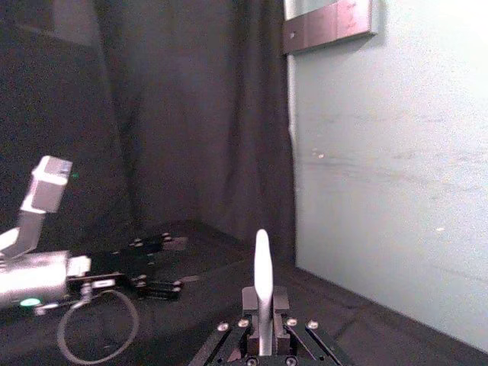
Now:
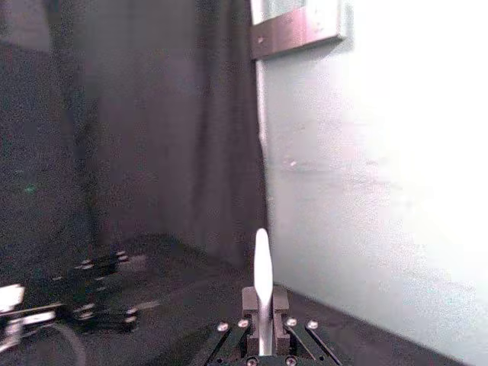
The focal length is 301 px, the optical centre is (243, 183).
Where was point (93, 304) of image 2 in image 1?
[145, 275]
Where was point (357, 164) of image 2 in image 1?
[385, 158]
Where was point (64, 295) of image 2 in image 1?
[122, 266]
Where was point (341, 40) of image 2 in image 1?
[373, 35]
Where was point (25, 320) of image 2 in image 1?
[93, 284]
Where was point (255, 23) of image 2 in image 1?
[287, 18]
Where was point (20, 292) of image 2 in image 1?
[88, 262]
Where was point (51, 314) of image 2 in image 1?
[113, 281]
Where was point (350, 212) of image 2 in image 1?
[376, 204]
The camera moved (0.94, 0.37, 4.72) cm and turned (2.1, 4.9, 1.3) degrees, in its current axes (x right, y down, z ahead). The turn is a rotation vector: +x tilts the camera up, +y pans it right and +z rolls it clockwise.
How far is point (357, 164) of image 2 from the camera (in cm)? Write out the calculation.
Match in image 1: (385, 158)
Lens distortion: small
Corrected for the turn = (385, 158) rotated by (-2.1, -4.9, -1.3) degrees = (354, 167)
Shift in x = 354 - 357 = -3 px, too small to triangulate
Depth: about 72.1 cm
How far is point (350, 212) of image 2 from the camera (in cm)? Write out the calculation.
Match in image 1: (376, 204)
Lens distortion: small
Corrected for the turn = (376, 204) rotated by (-2.1, -4.9, -1.3) degrees = (347, 212)
Shift in x = 347 - 350 = -3 px, too small to triangulate
Depth: about 75.5 cm
